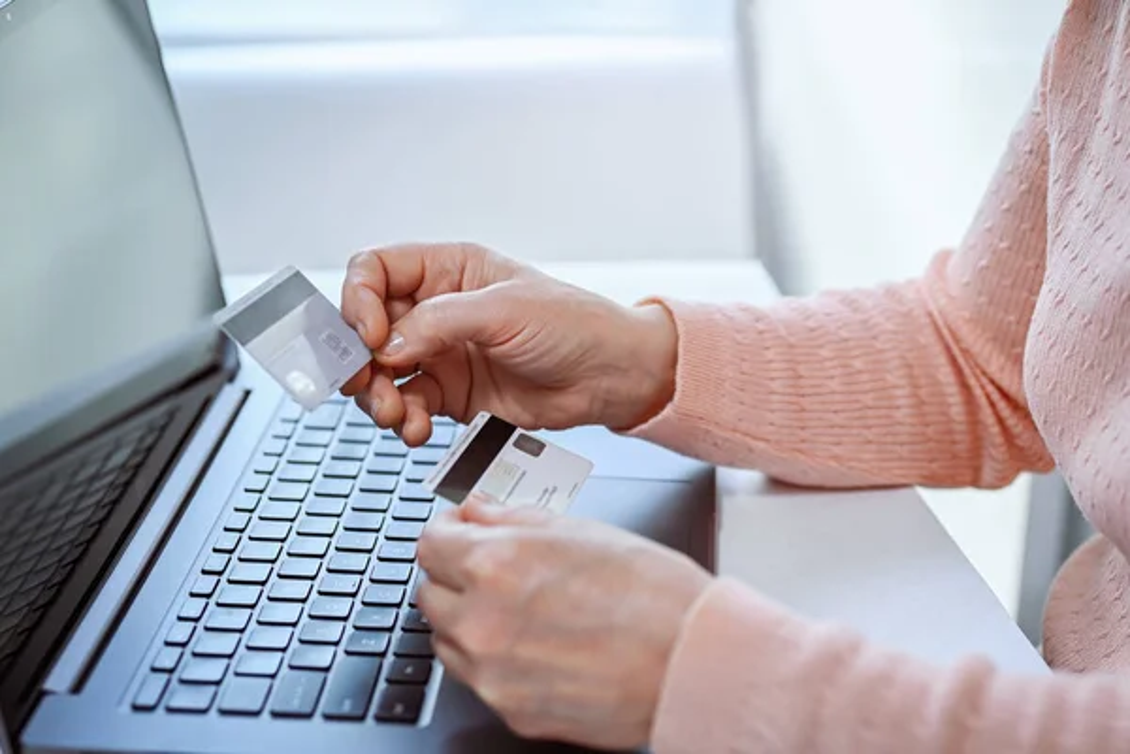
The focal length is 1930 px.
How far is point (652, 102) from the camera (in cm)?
158.7
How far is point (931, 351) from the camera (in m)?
1.237
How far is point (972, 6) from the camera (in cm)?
156.2
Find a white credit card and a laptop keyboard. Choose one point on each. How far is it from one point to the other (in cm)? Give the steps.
White credit card: pixel (509, 468), depth ≈ 107.6 cm
Laptop keyboard: pixel (309, 581), depth ≈ 106.2 cm
Offset in the image plane ≈ 12.6 cm
Depth offset = 107.6 - 106.2 = 1.4 cm
Total distance = √(offset in the image plane² + depth offset²) = √(12.6² + 1.4²) = 12.7 cm
